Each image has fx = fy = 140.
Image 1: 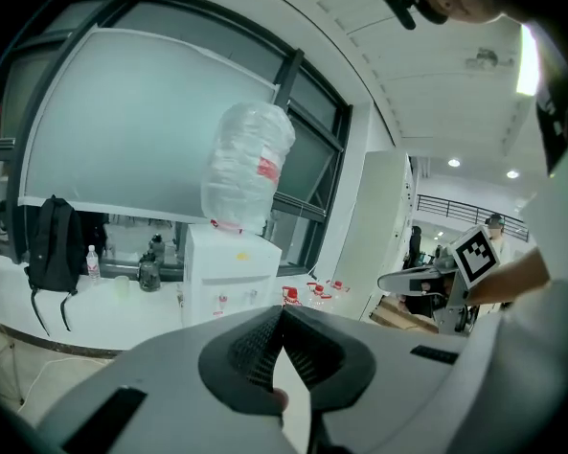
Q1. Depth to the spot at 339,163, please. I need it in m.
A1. 1.53 meters

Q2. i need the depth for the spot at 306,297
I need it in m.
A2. 1.01 meters

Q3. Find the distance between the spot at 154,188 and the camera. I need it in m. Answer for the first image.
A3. 0.68 meters

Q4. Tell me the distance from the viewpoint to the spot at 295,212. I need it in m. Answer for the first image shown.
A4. 1.30 meters

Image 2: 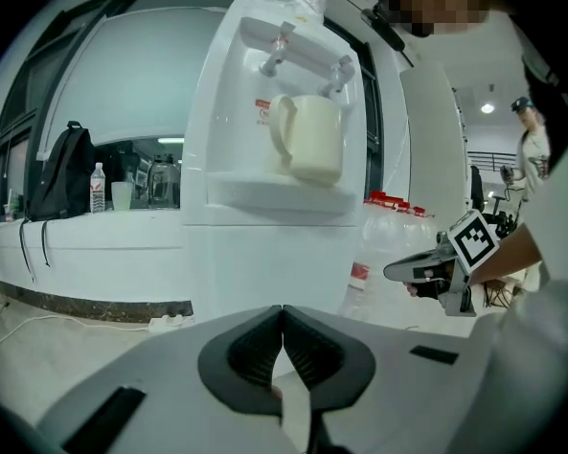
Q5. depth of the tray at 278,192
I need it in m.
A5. 0.15 meters

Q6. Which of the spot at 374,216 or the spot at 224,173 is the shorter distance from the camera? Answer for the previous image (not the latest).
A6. the spot at 224,173

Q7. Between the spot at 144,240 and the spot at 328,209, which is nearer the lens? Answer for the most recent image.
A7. the spot at 328,209

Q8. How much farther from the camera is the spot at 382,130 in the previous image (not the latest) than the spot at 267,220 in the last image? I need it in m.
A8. 1.41 meters

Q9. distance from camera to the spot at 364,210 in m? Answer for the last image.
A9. 0.49 meters

